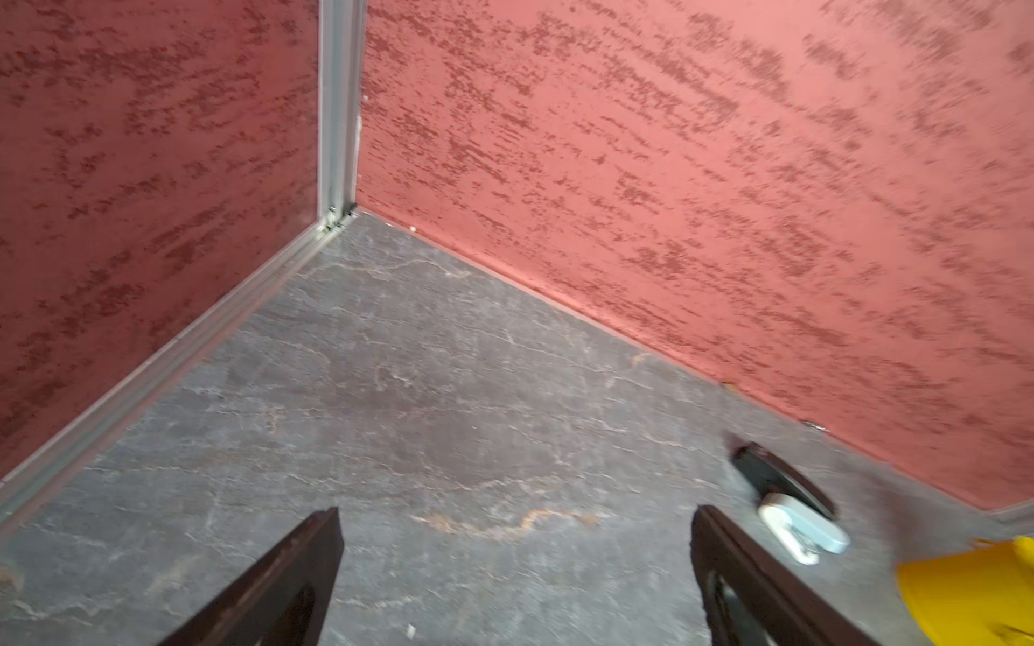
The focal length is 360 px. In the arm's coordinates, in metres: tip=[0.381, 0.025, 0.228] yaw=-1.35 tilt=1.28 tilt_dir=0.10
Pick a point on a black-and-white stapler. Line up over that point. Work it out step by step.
Black-and-white stapler: at (794, 514)
Where the gripper would land: (389, 635)
Offset right in the image ≈ 0.398 m
Offset up in the image ≈ 0.106 m
Image right, in the arm's axes = (cos(yaw), sin(yaw)) = (cos(-1.35), sin(-1.35)) = (0.219, -0.976)
Image up, in the arm's axes = (-sin(yaw), cos(yaw)) = (0.976, 0.219)
Move = offset right × image right + offset up × image up = 0.398 × (0.219, -0.976) + 0.106 × (0.976, 0.219) = (0.191, -0.365) m
Goal = tip + move = (0.381, 0.025) + (0.191, -0.365) = (0.572, -0.340) m
Distance to move = √(0.191² + (-0.365)²) = 0.412 m
Already lined up (within 0.02 m)? 0.412 ≥ 0.02, so no
